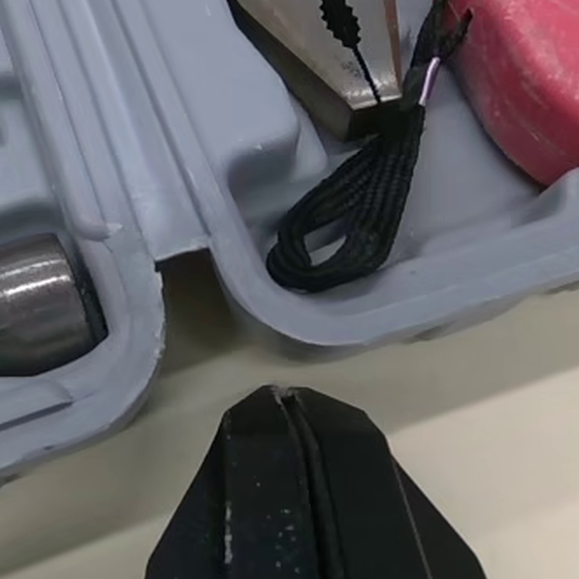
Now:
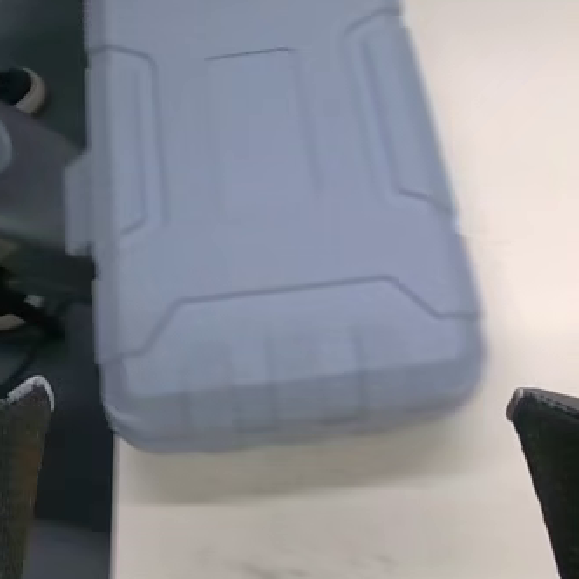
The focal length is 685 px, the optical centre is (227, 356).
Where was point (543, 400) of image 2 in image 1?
on the gripper
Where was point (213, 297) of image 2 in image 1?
out of view
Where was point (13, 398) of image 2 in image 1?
on the gripper
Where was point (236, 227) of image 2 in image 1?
out of view
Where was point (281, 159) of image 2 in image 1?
out of view
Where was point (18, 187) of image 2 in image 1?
out of view
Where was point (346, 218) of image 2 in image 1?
out of view
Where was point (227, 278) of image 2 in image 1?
out of view
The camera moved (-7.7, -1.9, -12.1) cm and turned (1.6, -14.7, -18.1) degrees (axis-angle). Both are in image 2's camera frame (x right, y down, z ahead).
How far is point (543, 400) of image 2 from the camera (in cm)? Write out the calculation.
Same point in image 1: it moves with the camera, so can't triangulate
Estimated depth ≈ 9.2 cm
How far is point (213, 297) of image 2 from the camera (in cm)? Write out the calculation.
Same point in image 1: out of view, so can't triangulate
Estimated depth ≈ 20.3 cm
